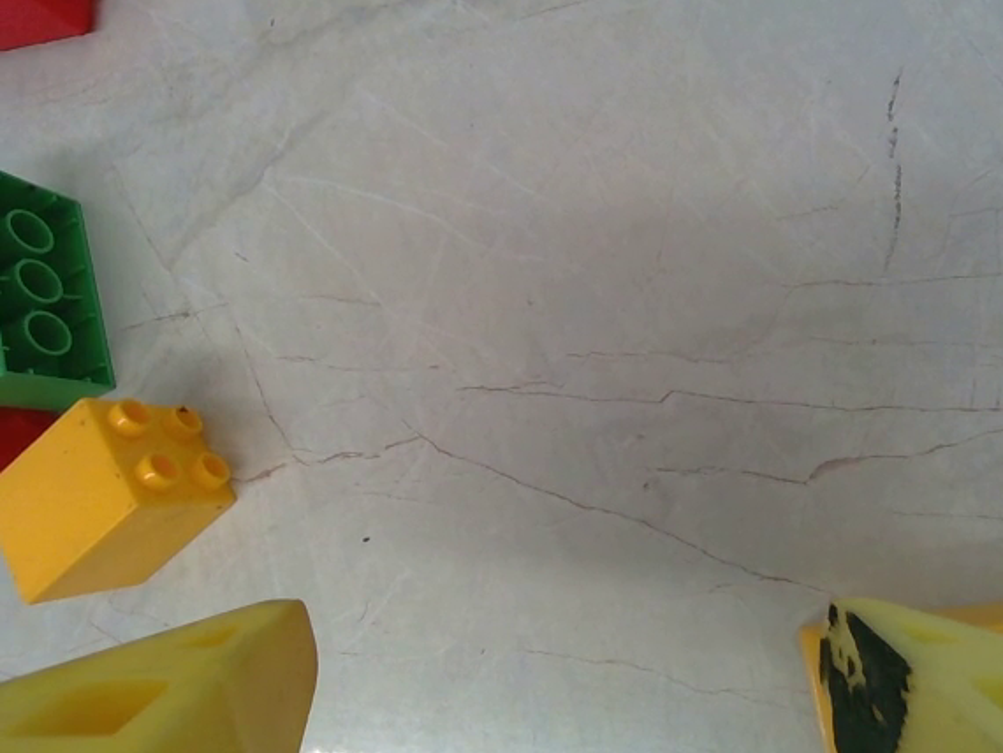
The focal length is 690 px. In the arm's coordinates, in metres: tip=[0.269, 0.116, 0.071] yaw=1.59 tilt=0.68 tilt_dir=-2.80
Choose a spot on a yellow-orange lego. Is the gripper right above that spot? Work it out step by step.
Yellow-orange lego: at (124, 482)
Going straight down, the gripper lands at: (636, 584)
Gap right in the picture ≈ -0.111 m
Gap up in the picture ≈ 0.022 m
Picture right, in the arm's axes = (cos(yaw), sin(yaw)) = (cos(1.59), sin(1.59)) = (-0.019, 1.000)
Picture up, in the arm's axes = (-sin(yaw), cos(yaw)) = (-1.000, -0.019)
Move = gap right × picture right + gap up × picture up = -0.111 × (-0.019, 1.000) + 0.022 × (-1.000, -0.019) = (-0.020, -0.111) m
Target = tip + move = (0.269, 0.116) + (-0.020, -0.111) = (0.249, 0.005) m
Distance to move = √((-0.020)² + (-0.111)²) = 0.113 m
Lined up (within 0.02 m)? 0.113 ≥ 0.02, so no
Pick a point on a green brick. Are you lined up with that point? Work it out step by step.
Green brick: at (57, 365)
Going straight down, the gripper lands at: (636, 584)
Gap right in the picture ≈ -0.162 m
Gap up in the picture ≈ 0.057 m
Picture right, in the arm's axes = (cos(yaw), sin(yaw)) = (cos(1.59), sin(1.59)) = (-0.019, 1.000)
Picture up, in the arm's axes = (-sin(yaw), cos(yaw)) = (-1.000, -0.019)
Move = gap right × picture right + gap up × picture up = -0.162 × (-0.019, 1.000) + 0.057 × (-1.000, -0.019) = (-0.054, -0.163) m
Target = tip + move = (0.269, 0.116) + (-0.054, -0.163) = (0.215, -0.047) m
Distance to move = √((-0.054)² + (-0.163)²) = 0.172 m
Lined up (within 0.02 m)? 0.172 ≥ 0.02, so no
